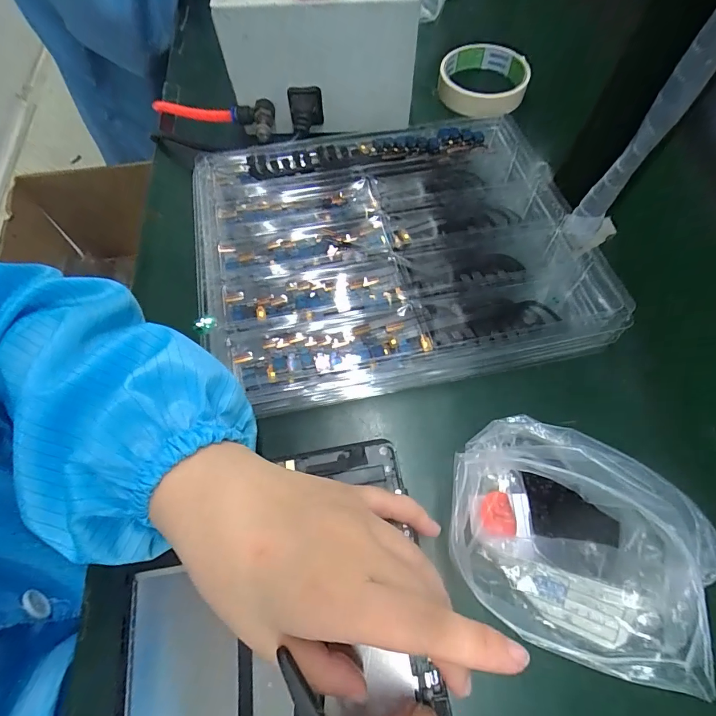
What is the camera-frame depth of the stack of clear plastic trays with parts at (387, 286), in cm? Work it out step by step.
Opposite edges: (198, 321), (602, 252)
Physical size parallel to the image plane ≈ 31.3 cm
Size in the image = √((602 - 198)² + (321 - 252)²) = 410 px
Focal length ≈ 400 px
Depth = focal length × physical size / size in the image = 400 × 31.3 / 410 = 30.5 cm
